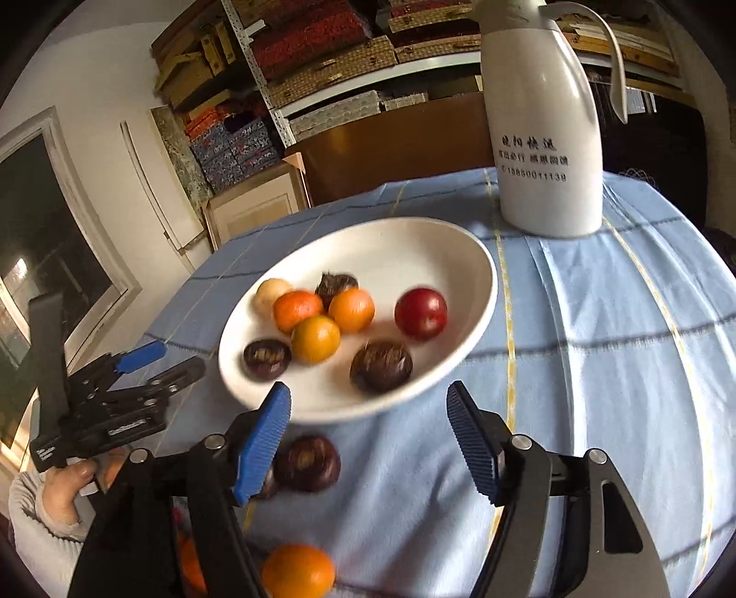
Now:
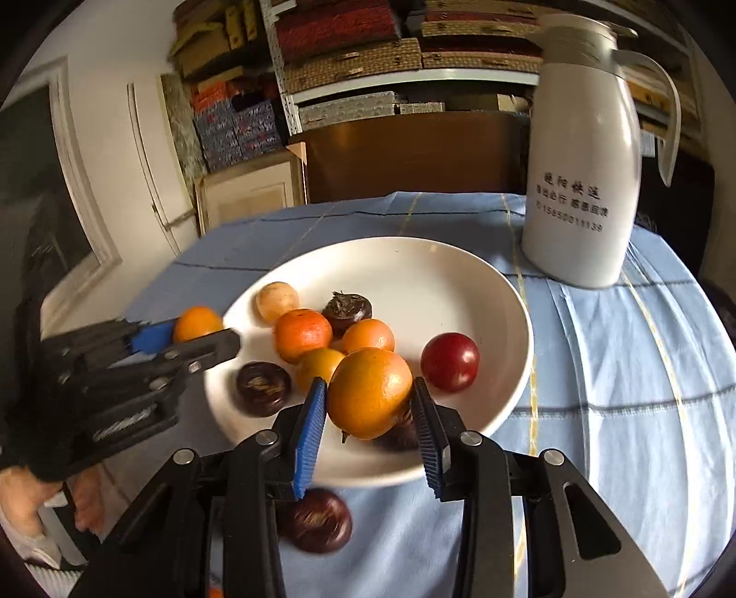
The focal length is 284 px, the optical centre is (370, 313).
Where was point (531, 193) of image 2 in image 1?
[497, 159]
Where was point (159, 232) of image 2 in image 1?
[174, 257]
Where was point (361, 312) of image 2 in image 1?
[347, 286]
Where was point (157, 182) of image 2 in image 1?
[165, 211]
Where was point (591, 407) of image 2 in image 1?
[571, 344]
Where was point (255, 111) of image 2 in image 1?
[249, 129]
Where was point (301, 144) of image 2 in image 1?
[297, 154]
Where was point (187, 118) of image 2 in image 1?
[185, 146]
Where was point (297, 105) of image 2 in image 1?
[287, 118]
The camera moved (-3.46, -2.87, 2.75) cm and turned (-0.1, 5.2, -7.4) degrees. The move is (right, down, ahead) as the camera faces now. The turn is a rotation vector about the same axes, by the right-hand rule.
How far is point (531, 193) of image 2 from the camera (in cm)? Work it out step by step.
Same point in image 1: (497, 159)
Lens distortion: too large to triangulate
Estimated depth: about 25.7 cm
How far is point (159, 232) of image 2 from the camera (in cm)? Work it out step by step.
Same point in image 1: (174, 257)
Lens distortion: too large to triangulate
Estimated depth: about 106.8 cm
